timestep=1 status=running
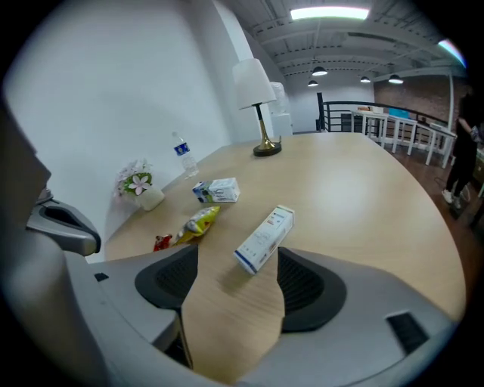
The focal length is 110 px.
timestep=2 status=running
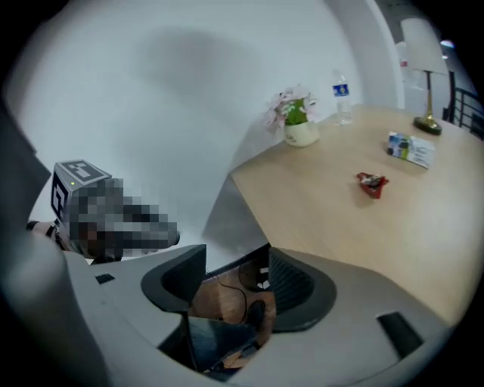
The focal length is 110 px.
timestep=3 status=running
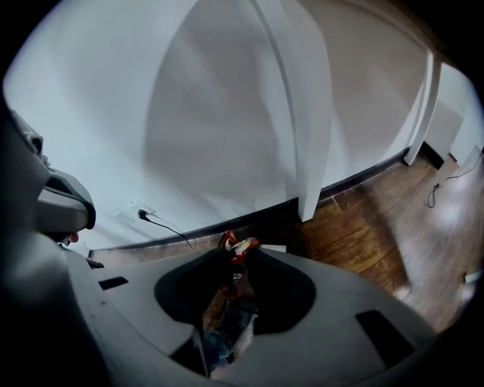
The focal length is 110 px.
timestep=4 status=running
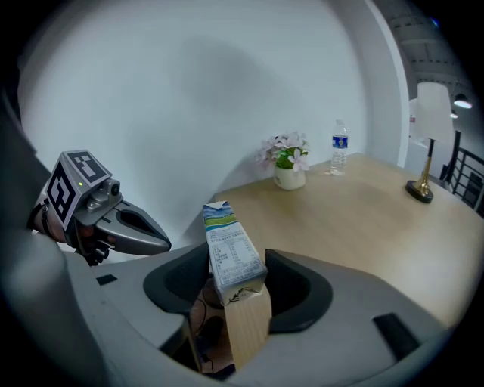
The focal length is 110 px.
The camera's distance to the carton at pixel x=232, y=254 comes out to 3.3 inches.
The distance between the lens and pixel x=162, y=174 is 16.9 inches.
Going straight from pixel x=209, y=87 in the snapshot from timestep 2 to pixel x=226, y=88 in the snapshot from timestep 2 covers 2.5 inches.
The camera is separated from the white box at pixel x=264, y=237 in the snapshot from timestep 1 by 5.8 inches.
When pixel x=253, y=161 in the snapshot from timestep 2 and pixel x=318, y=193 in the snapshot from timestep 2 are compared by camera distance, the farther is pixel x=253, y=161 in the snapshot from timestep 2.
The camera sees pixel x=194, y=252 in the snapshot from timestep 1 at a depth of 3.2 inches.
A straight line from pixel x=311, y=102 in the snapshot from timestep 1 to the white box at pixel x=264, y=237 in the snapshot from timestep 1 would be 209.6 inches long.
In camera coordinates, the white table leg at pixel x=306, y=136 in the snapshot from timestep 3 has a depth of 7.3 inches.
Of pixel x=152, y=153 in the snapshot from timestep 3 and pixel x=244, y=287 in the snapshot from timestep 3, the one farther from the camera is pixel x=244, y=287 in the snapshot from timestep 3.
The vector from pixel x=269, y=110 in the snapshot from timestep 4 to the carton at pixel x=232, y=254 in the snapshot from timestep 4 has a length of 20.2 inches.
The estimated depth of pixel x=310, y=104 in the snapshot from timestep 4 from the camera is 16.1 inches.
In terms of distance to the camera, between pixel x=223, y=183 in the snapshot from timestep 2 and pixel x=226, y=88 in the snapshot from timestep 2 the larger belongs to pixel x=223, y=183 in the snapshot from timestep 2.
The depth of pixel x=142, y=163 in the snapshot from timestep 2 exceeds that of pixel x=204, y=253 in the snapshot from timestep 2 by 10.9 inches.
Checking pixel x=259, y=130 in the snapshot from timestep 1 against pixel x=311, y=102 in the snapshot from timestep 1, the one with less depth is pixel x=259, y=130 in the snapshot from timestep 1.
